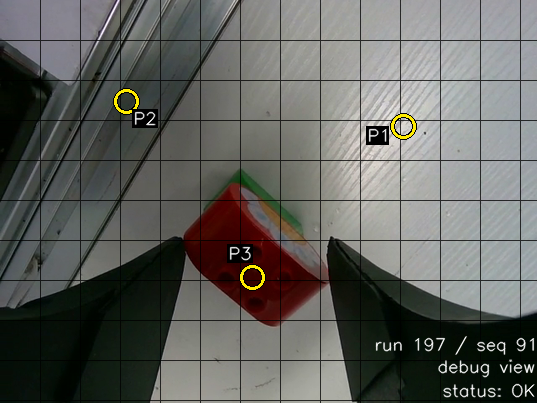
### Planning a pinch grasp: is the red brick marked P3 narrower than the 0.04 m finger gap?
no

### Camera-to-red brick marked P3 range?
about 0.134 m

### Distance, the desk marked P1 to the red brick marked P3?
about 0.110 m

